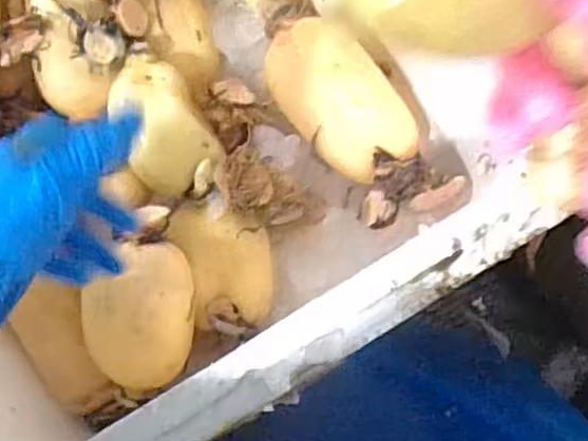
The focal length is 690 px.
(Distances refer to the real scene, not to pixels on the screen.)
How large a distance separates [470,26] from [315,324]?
170mm

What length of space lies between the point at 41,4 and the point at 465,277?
395 millimetres

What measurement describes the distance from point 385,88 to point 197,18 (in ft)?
0.58

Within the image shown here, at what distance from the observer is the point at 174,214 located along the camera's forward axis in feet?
1.69

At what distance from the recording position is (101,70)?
0.54m

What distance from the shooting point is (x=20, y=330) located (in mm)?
520

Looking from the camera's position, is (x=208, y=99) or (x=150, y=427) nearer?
(x=150, y=427)

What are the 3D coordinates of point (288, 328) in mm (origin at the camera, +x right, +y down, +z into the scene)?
(-3, 52, 330)

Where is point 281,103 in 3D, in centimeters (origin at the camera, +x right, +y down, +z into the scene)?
(-1.0, -9.6, 56.3)

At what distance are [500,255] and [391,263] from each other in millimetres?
52

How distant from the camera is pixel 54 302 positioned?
527 millimetres

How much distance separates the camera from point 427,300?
0.33m

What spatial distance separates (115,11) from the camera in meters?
0.53

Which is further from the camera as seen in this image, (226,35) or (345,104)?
(226,35)

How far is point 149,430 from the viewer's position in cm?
33.0

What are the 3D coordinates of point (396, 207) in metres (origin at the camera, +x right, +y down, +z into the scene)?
(0.083, -0.011, 0.555)

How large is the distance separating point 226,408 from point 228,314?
0.20 meters

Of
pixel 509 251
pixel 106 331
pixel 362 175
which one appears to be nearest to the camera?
pixel 509 251

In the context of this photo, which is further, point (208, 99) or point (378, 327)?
point (208, 99)

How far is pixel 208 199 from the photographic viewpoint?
1.721 feet

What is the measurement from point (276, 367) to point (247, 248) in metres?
0.22

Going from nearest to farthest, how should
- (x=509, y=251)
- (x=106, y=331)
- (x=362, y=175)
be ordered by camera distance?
(x=509, y=251) → (x=106, y=331) → (x=362, y=175)

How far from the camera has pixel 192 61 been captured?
1.886 feet
